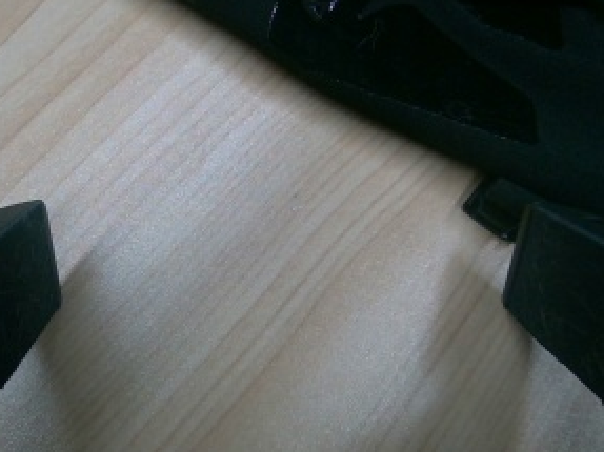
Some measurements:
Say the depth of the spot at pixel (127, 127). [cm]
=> 10.8 cm
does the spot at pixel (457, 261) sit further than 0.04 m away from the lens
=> Yes
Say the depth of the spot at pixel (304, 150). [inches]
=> 4.4 in
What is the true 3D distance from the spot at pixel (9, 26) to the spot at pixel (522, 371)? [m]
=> 0.150 m
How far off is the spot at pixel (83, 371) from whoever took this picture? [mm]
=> 86 mm
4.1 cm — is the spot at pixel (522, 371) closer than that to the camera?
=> No
